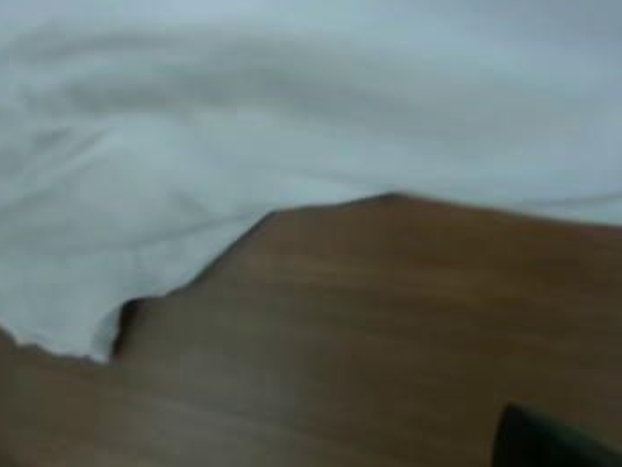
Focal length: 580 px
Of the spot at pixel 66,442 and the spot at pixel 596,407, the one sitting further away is the spot at pixel 66,442.
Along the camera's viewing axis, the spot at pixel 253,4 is 24.9cm out.
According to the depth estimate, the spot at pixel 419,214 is 25.5cm from the camera.
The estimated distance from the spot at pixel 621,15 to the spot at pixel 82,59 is 23.3cm.
